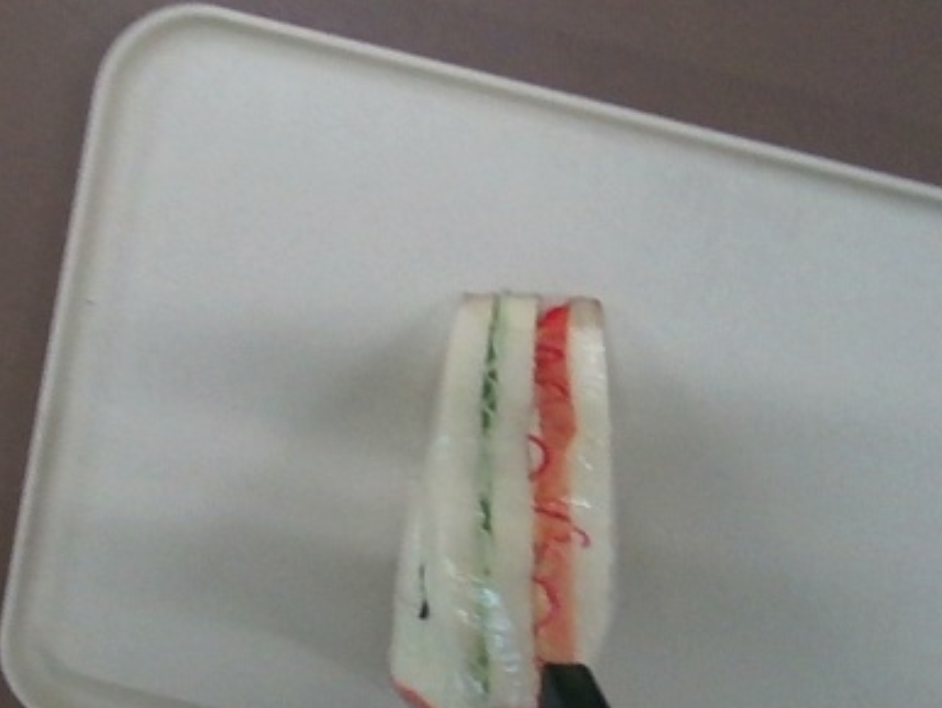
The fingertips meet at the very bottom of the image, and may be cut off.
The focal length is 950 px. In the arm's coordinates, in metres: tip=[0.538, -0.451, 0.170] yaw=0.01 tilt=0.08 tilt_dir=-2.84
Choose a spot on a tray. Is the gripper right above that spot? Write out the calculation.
Tray: pixel (860, 360)
Going straight down, the gripper lands at: (338, 429)
Offset right in the image ≈ 0.173 m
Offset up in the image ≈ 0.026 m
Image right, in the arm's axes = (cos(yaw), sin(yaw)) = (cos(0.01), sin(0.01)) = (1.000, 0.010)
Image up, in the arm's axes = (-sin(yaw), cos(yaw)) = (-0.010, 1.000)
Move = offset right × image right + offset up × image up = 0.173 × (1.000, 0.010) + 0.026 × (-0.010, 1.000) = (0.173, 0.028) m
Goal = tip + move = (0.538, -0.451) + (0.173, 0.028) = (0.711, -0.423) m
Length of the move = √(0.173² + 0.028²) = 0.175 m
Lined up (within 0.02 m)? 0.175 ≥ 0.02, so no
